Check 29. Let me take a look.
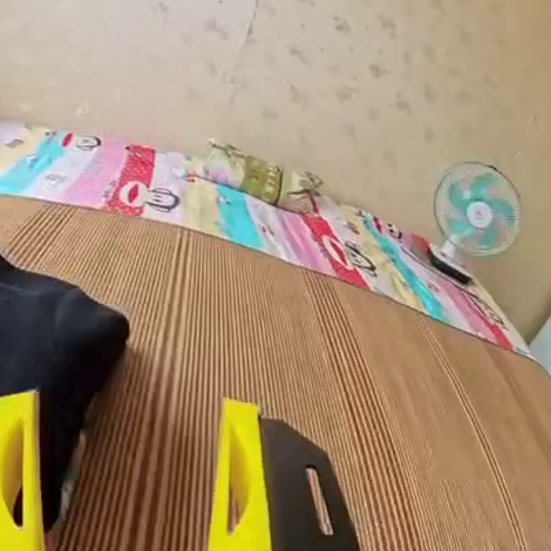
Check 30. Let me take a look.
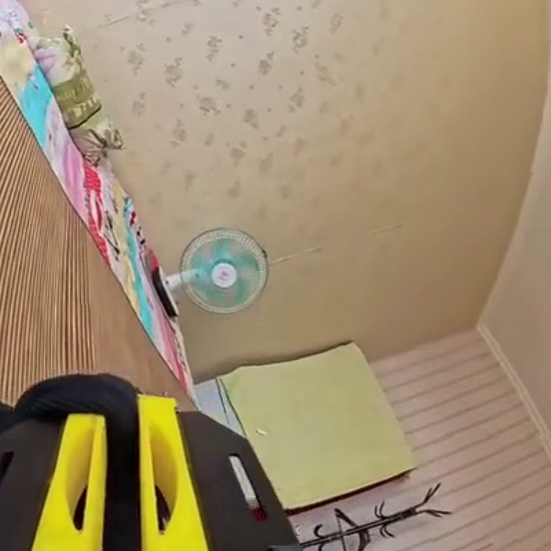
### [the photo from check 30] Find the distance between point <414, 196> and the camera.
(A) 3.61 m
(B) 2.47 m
(B)

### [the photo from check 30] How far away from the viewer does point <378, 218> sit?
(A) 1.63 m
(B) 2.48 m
(B)

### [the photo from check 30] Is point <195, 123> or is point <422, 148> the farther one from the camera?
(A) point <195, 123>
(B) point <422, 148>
(B)

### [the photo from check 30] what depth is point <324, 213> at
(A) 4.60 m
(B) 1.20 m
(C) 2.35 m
(C)

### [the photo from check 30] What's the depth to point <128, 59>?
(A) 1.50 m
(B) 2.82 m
(A)

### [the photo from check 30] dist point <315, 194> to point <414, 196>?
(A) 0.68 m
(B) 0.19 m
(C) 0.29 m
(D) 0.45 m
(A)

